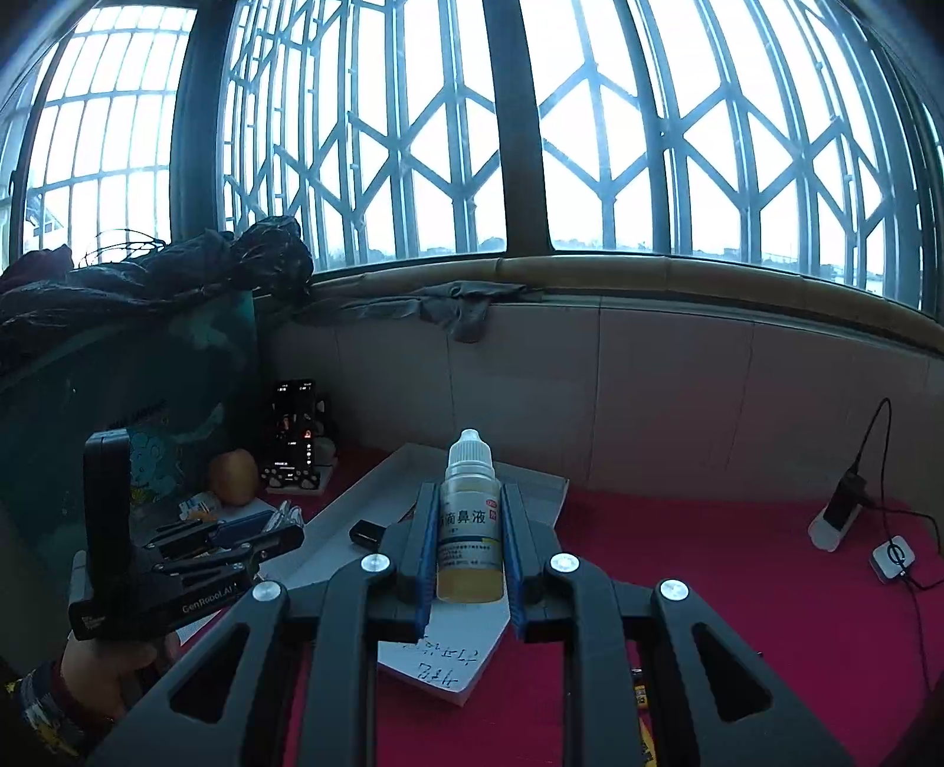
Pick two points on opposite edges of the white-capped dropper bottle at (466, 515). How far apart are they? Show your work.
Actual span ≈ 1.8 cm
Edges: (440, 515), (500, 515)
Span in the image = 500 − 440 = 60 px
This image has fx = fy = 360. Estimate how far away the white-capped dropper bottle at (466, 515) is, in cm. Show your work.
Depth = focal length × actual span ÷ span in the image = 360 × 1.8 ÷ 60 = 10.8 cm
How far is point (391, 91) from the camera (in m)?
0.546
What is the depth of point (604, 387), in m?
0.422
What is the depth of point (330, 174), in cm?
67.7
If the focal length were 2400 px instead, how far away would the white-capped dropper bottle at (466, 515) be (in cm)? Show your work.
Depth = focal length × actual span ÷ span in the image = 2400 × 1.8 ÷ 60 = 72.0 cm
